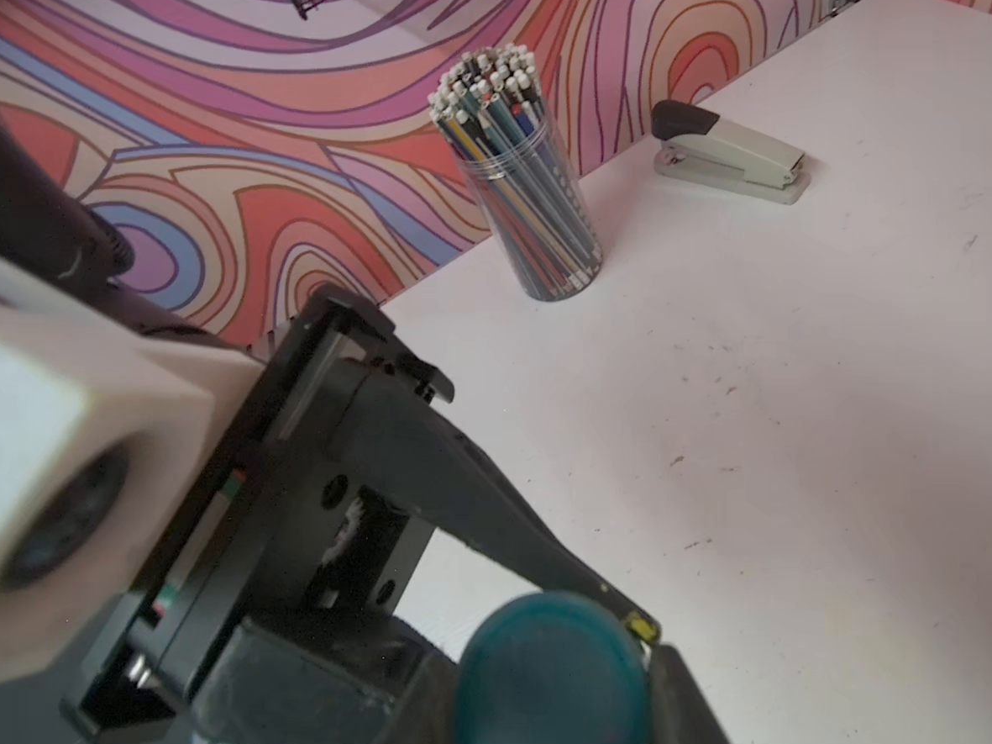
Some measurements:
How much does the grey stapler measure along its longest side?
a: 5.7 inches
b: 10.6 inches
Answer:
a
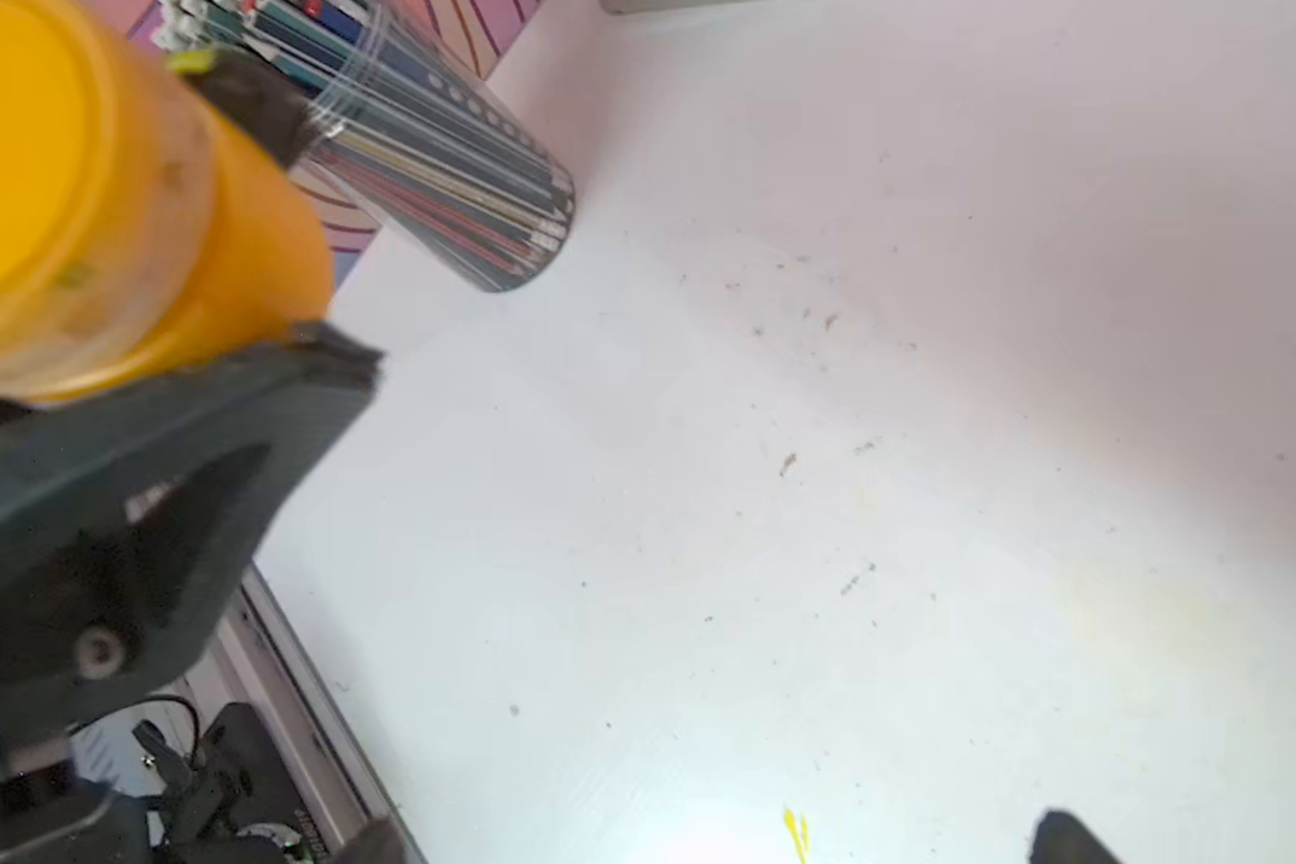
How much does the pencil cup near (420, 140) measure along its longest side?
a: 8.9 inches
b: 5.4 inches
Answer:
b
